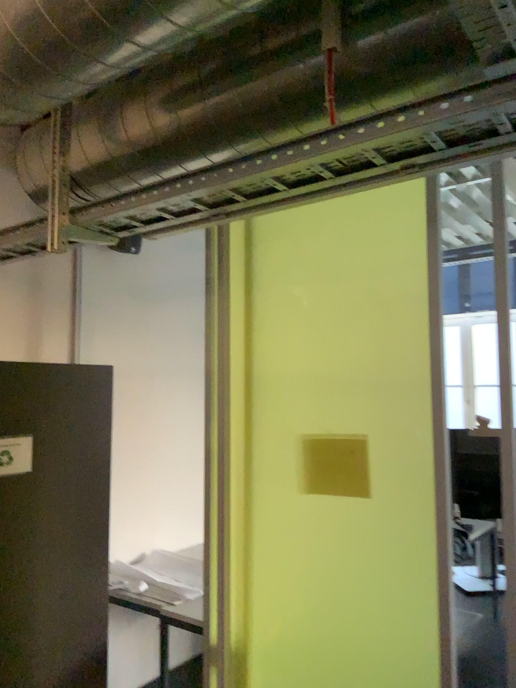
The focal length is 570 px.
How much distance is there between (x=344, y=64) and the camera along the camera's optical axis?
1494 mm

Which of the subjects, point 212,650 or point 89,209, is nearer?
point 89,209

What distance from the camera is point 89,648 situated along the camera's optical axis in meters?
2.48

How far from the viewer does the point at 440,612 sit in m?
1.89

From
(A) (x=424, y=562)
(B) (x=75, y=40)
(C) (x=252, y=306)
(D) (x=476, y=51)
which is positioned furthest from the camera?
(C) (x=252, y=306)

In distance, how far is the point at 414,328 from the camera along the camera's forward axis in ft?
6.56

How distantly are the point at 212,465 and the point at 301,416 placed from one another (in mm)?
487

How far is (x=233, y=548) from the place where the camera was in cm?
238

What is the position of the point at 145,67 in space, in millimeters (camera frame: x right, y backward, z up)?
(-373, -1905, 899)

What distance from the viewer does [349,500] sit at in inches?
82.4

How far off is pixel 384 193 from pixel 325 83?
656mm

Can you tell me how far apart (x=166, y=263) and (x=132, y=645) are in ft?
7.82

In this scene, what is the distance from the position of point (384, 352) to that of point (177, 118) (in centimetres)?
107

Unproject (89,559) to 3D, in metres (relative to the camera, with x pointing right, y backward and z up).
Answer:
(-0.74, -2.51, -0.98)

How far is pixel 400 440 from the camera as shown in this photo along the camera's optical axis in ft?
6.54

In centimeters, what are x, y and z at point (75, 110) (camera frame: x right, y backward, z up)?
(-63, -198, 78)

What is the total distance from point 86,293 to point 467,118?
2.54 meters

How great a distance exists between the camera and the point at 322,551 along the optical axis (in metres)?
2.14

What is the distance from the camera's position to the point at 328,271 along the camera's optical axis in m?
2.22

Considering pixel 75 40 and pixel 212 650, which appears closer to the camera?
pixel 75 40

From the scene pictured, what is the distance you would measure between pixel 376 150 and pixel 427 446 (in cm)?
100

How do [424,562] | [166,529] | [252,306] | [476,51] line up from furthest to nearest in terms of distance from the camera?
1. [166,529]
2. [252,306]
3. [424,562]
4. [476,51]

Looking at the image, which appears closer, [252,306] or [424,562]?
[424,562]
